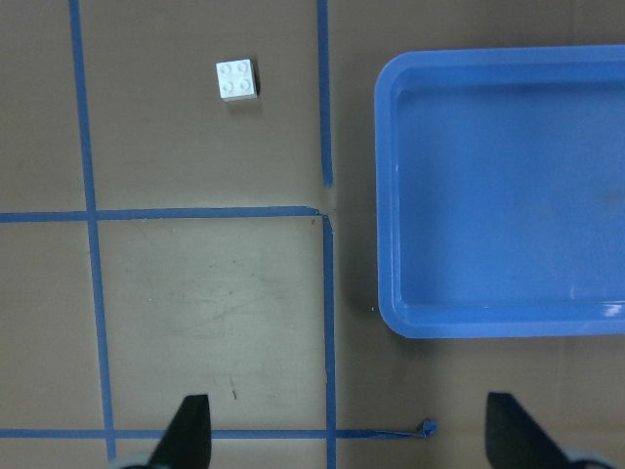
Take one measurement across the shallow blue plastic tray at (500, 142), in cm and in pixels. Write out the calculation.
Real size ≈ 26.0 cm
Edge pixels: (499, 49), (505, 336)
Size in the image = √((505 − 499)² + (336 − 49)²) = 287 px
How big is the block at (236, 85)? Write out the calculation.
Real size ≈ 3.5 cm
Edge pixels: (233, 60), (239, 99)
Size in the image = √((239 − 233)² + (99 − 60)²) = 39 px
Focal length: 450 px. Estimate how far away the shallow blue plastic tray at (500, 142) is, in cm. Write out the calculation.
Distance = focal length × real size / size in the image = 450 × 26.0 / 287 = 40.8 cm
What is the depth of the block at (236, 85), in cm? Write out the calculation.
Distance = focal length × real size / size in the image = 450 × 3.5 / 39 = 40.4 cm
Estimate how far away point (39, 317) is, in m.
0.470
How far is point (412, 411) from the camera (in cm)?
47.2
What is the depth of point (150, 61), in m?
0.433
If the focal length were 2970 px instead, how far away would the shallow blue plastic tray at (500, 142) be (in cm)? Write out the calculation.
Distance = focal length × real size / size in the image = 2970 × 26.0 / 287 = 269.1 cm
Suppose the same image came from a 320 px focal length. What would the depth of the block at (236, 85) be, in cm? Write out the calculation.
Distance = focal length × real size / size in the image = 320 × 3.5 / 39 = 28.7 cm
